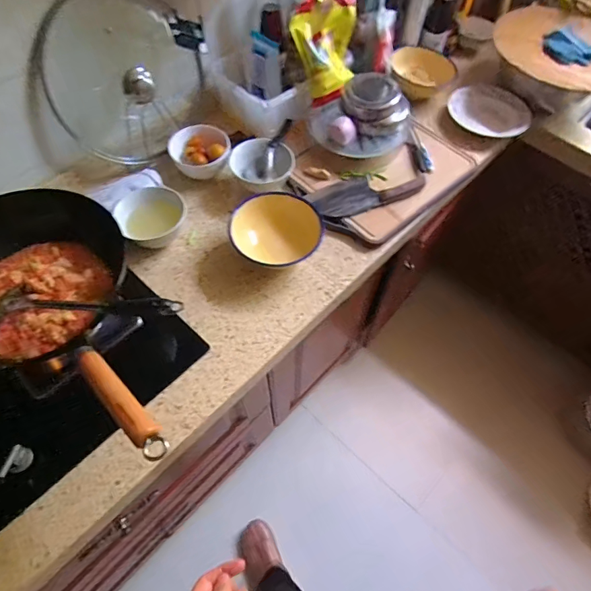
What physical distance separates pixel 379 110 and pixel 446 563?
1.269 metres

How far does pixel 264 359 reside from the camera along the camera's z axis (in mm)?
701

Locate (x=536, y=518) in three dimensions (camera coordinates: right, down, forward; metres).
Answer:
(0.781, 0.723, 1.249)

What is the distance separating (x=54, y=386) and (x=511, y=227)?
4.224 feet

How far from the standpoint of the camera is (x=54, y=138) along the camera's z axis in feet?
2.576

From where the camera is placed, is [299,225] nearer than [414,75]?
Yes

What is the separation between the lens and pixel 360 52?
1.016 meters

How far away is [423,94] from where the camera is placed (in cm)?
103.3

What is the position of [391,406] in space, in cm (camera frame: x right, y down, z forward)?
(34.8, 40.6, 143.3)

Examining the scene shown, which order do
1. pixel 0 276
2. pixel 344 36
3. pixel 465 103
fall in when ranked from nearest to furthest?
pixel 0 276, pixel 344 36, pixel 465 103

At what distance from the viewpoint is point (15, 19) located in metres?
0.735

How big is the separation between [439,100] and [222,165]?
579 mm

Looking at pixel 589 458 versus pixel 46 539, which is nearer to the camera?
pixel 46 539

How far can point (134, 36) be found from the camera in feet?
2.598

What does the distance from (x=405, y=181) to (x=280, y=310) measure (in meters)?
0.399

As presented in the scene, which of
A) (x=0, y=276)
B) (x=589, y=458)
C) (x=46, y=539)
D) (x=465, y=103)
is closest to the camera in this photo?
(x=46, y=539)

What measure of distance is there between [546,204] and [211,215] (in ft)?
3.063

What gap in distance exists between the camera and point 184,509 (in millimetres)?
1000

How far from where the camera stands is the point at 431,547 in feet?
3.918

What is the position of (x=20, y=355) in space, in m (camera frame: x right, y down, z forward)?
(-0.402, 0.088, 0.593)

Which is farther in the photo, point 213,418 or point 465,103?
point 465,103

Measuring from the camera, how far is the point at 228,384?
67.3 cm

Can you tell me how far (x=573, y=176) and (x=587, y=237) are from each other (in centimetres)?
18.0
